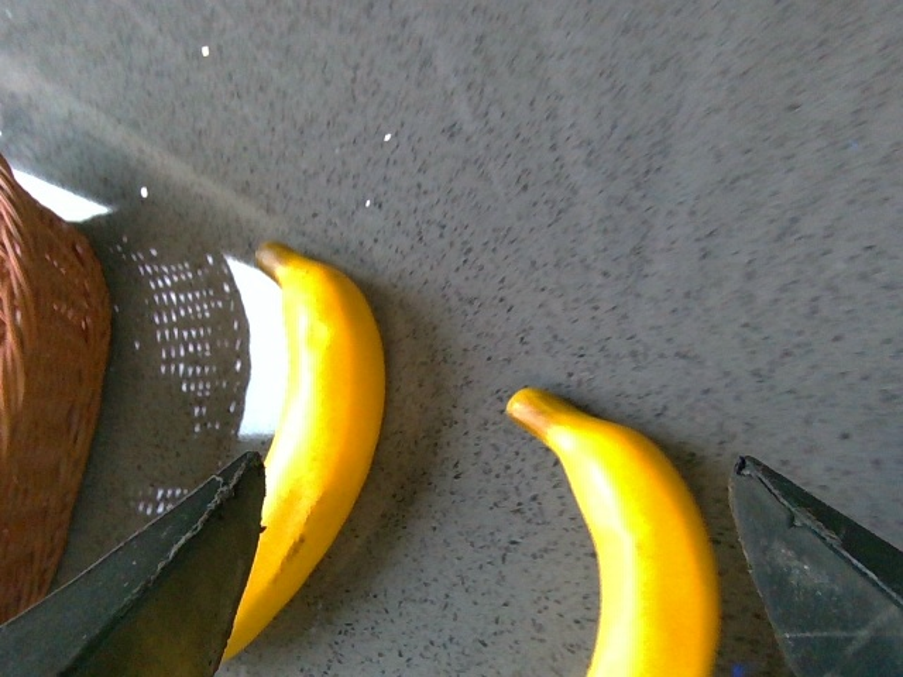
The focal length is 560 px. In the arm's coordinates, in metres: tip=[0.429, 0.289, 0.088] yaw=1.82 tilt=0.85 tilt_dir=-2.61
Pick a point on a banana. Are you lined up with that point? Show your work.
Banana: at (659, 619)
Spot straight below the gripper: (566, 490)
Error right in the picture ≈ 0.027 m
Error up in the picture ≈ -0.038 m
Picture right, in the arm's axes = (cos(yaw), sin(yaw)) = (cos(1.82), sin(1.82)) = (-0.247, 0.969)
Picture up, in the arm's axes = (-sin(yaw), cos(yaw)) = (-0.969, -0.247)
Move = error right × picture right + error up × picture up = 0.027 × (-0.247, 0.969) + (-0.038) × (-0.969, -0.247) = (0.030, 0.036) m
Target = tip + move = (0.429, 0.289) + (0.030, 0.036) = (0.459, 0.325) m
Distance to move = √(0.030² + 0.036²) = 0.047 m
Lined up (within 0.02 m)? 0.047 ≥ 0.02, so no
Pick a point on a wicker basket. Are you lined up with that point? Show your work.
Wicker basket: at (54, 299)
Spot straight below the gripper: (566, 490)
Error right in the picture ≈ -0.221 m
Error up in the picture ≈ 0.082 m
Picture right, in the arm's axes = (cos(yaw), sin(yaw)) = (cos(1.82), sin(1.82)) = (-0.247, 0.969)
Picture up, in the arm's axes = (-sin(yaw), cos(yaw)) = (-0.969, -0.247)
Move = error right × picture right + error up × picture up = -0.221 × (-0.247, 0.969) + 0.082 × (-0.969, -0.247) = (-0.025, -0.234) m
Target = tip + move = (0.429, 0.289) + (-0.025, -0.234) = (0.404, 0.055) m
Distance to move = √((-0.025)² + (-0.234)²) = 0.235 m
Lined up (within 0.02 m)? 0.235 ≥ 0.02, so no
